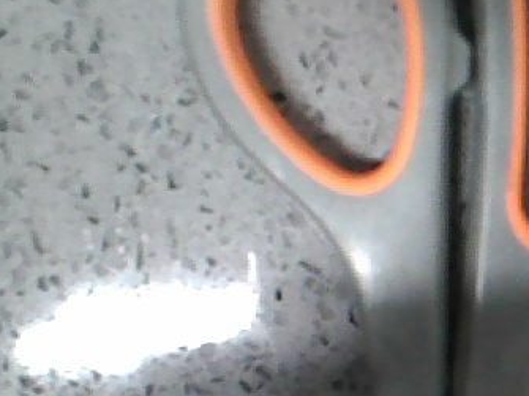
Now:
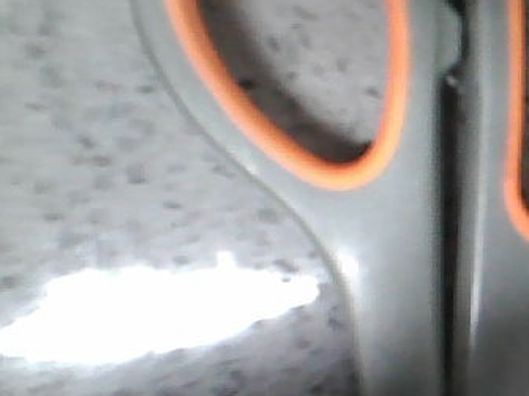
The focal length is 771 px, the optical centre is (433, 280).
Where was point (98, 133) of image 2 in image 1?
[141, 141]
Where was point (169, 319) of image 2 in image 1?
[201, 316]
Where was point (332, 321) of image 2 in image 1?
[350, 319]
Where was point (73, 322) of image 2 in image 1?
[112, 319]
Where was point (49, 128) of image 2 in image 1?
[95, 138]
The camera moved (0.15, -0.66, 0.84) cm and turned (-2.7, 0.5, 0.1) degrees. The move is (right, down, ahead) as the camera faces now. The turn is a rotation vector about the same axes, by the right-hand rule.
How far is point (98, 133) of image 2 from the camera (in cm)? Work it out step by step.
Same point in image 1: (141, 141)
Lens distortion: small
With the camera's turn undone = (141, 141) rotated by (2.7, -0.5, -0.1) degrees = (130, 103)
Disparity in x = 130 - 98 = 32 px
Pixels from centre = 130 - 433 = -303 px
Depth = (focal length × move right - pixels from centre × move ahead) / disparity = (771 × 0.15 - (-303) × 0.84) / 32 = (115.65 - (-254.52)) / 32 = 370.17 / 32 = 11.6 cm
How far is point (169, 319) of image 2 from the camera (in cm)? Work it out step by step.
Same point in image 1: (201, 316)
Lens distortion: small
With the camera's turn undone = (201, 316) rotated by (2.7, -0.5, -0.1) degrees = (194, 280)
Disparity in y = 280 - 319 = -39 px
Pixels from centre = 280 - 280 = 0 px
Depth = (focal length × move down - pixels from centre × move ahead) / disparity = (771 × (-0.66) - 0 × 0.84) / (-39) = (-508.86 - 0) / (-39) = -508.86 / (-39) = 13.0 cm
